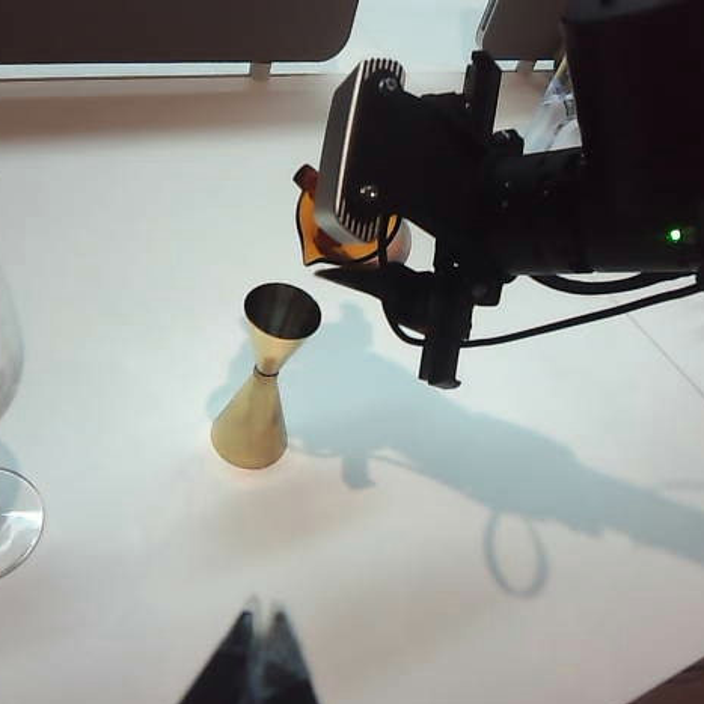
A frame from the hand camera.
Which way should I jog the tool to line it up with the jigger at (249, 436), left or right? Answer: Left.
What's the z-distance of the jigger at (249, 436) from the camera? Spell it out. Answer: Seventeen inches.
